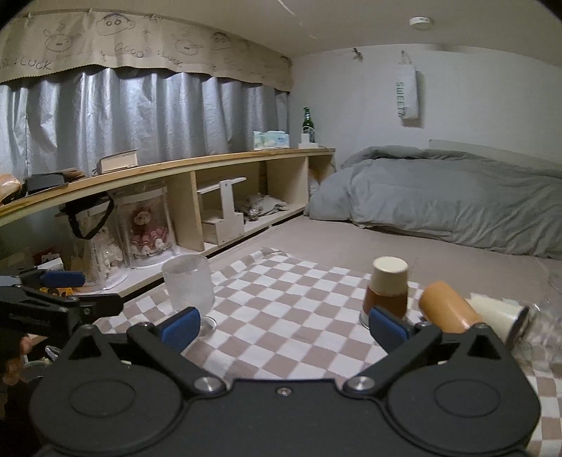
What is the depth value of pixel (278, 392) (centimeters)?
Around 5.4 cm.

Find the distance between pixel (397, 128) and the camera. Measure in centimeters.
Around 124.6 cm.

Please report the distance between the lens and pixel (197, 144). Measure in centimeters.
Around 102.6 cm.

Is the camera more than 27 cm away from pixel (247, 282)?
Yes.

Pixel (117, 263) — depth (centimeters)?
Around 61.2 cm.

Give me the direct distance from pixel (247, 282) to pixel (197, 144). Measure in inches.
Around 30.1 in.

